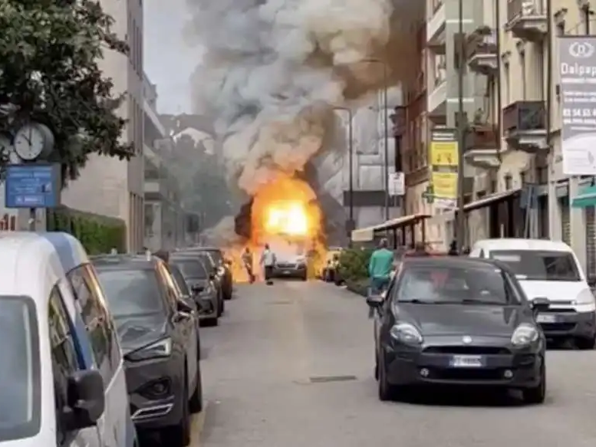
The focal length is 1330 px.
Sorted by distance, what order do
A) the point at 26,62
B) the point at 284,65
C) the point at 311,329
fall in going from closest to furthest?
the point at 26,62 < the point at 311,329 < the point at 284,65

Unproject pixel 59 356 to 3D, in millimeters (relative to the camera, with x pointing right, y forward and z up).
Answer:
(-935, 5211, -520)

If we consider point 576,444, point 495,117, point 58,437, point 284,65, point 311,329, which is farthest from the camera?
point 284,65

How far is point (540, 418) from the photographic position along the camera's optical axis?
12.9 meters

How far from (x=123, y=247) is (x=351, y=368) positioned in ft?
95.4

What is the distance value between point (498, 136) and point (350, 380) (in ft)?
100

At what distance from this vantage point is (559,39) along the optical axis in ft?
86.8

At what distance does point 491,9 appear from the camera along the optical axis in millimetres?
47561

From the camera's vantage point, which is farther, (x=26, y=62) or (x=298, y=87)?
(x=298, y=87)

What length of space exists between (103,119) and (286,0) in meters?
39.1

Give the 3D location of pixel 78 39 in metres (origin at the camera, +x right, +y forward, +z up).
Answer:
(-3.08, 18.66, 2.58)

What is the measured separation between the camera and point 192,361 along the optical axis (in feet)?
40.0

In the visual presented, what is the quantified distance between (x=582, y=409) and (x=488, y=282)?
6.31 ft

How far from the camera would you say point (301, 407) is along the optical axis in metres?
13.8

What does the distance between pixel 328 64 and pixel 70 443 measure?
182ft

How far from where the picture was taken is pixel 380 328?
1418cm

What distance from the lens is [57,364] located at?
16.7ft

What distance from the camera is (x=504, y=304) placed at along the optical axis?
14359 millimetres

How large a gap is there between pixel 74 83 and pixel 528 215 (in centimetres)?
2476

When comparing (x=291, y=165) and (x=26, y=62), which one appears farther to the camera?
(x=291, y=165)

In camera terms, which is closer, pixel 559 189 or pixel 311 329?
pixel 311 329

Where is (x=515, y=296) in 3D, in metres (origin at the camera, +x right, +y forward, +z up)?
(2.38, 14.54, -0.80)

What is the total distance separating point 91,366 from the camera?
5965 millimetres
